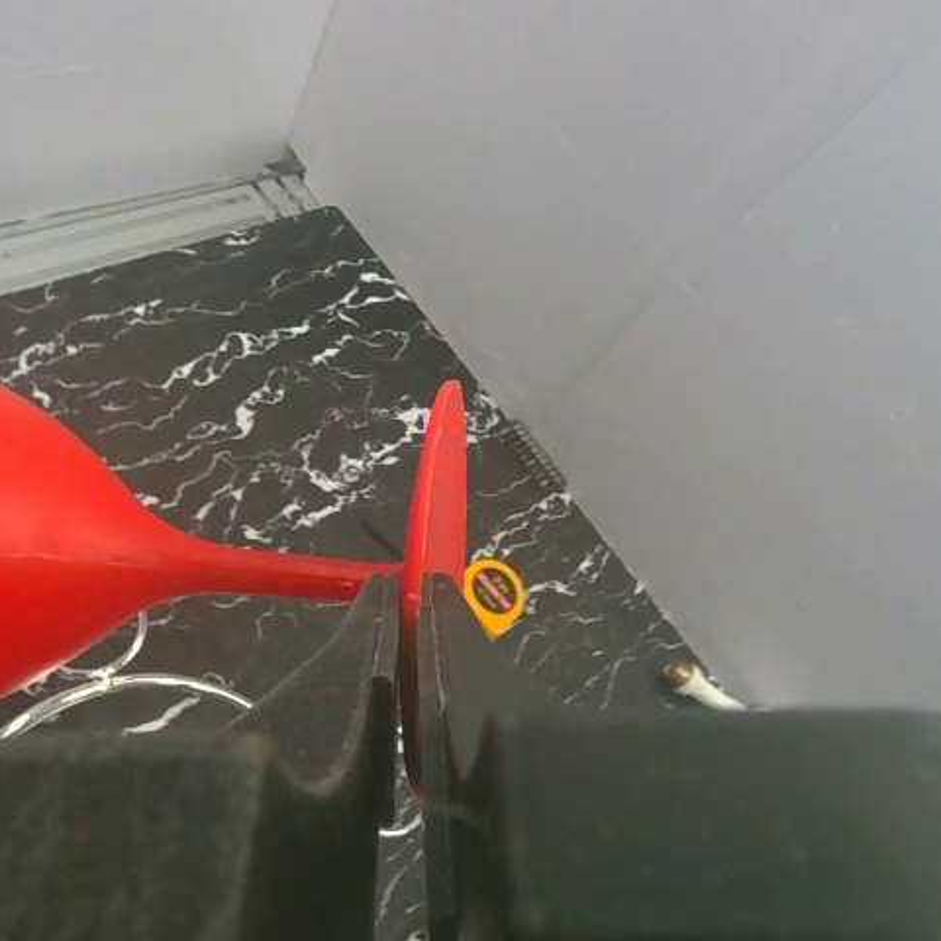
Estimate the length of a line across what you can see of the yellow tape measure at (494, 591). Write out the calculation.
True size: about 5.6 cm
Edge pixels: (478, 563), (513, 624)
Apparent size = sqrt((513 - 478)^2 + (624 - 563)^2) = 70 px
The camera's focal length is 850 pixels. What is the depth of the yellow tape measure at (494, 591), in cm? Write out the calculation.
Distance = focal length * true size / apparent size = 850 * 5.6 / 70 = 68.0 cm
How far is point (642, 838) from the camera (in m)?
0.03
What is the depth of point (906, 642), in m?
0.62
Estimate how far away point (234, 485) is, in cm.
65.7
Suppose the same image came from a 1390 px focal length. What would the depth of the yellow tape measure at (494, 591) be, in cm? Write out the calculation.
Distance = focal length * true size / apparent size = 1390 * 5.6 / 70 = 111.2 cm
